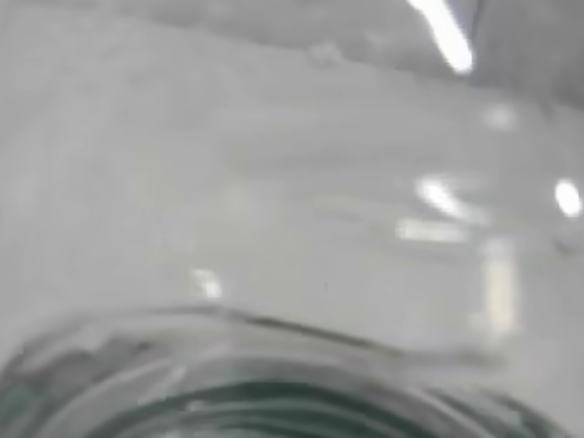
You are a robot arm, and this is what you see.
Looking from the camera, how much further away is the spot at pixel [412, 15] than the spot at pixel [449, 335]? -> The depth offset of the spot at pixel [412, 15] relative to the spot at pixel [449, 335] is 29.5 cm.
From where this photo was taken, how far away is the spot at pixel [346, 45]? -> The z-distance from the camera to the spot at pixel [346, 45] is 58.9 cm.
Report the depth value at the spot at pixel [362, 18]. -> Along the camera's viewing axis, the spot at pixel [362, 18] is 58.9 cm out.
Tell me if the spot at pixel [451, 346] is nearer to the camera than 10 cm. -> no
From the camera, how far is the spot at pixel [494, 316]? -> Along the camera's viewing axis, the spot at pixel [494, 316] is 33.2 cm out.
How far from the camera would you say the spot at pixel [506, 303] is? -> The range from the camera to the spot at pixel [506, 303] is 34.3 cm.
